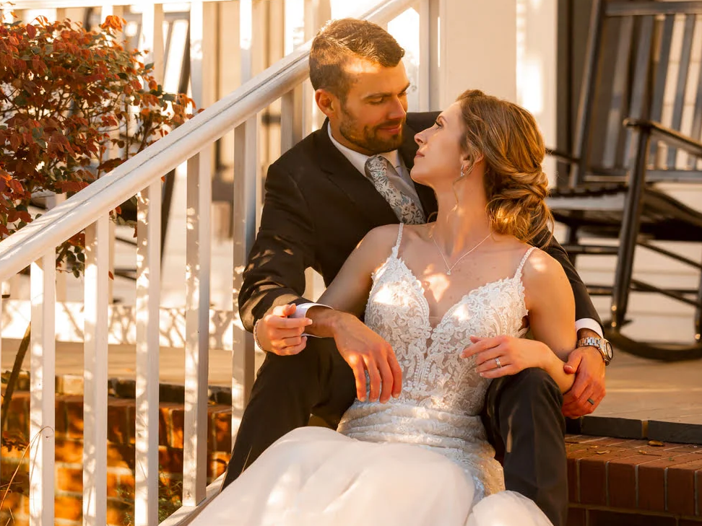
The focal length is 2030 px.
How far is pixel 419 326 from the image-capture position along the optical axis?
13.5 feet

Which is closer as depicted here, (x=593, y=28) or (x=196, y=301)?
(x=196, y=301)

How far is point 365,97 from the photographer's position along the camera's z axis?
15.2 ft

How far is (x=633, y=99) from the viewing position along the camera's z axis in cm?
928

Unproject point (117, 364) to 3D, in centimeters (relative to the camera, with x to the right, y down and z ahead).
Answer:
(-84, 37, 728)

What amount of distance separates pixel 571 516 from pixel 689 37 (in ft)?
13.3

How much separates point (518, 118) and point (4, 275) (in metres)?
1.25

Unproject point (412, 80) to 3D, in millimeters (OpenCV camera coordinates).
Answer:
(169, -499, 5546)

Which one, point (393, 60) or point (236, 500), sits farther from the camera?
point (393, 60)

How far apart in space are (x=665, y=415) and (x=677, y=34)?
4.47 metres

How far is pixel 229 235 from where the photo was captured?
10289 millimetres

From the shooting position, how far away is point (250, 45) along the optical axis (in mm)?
5719

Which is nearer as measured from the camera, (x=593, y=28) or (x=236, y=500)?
(x=236, y=500)

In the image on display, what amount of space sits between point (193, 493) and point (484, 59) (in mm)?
1738

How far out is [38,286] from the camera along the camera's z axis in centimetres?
374

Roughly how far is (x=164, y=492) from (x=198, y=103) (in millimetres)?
1161

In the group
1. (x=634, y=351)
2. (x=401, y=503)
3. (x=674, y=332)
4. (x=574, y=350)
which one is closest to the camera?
(x=401, y=503)

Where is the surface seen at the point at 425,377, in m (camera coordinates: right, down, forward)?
(0.15, 0.23, 4.06)

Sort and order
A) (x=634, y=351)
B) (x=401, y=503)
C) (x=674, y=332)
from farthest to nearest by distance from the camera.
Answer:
(x=674, y=332), (x=634, y=351), (x=401, y=503)

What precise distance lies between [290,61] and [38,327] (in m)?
1.41

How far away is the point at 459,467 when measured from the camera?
11.3ft

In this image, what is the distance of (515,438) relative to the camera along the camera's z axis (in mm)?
3590

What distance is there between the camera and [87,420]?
3.97 meters
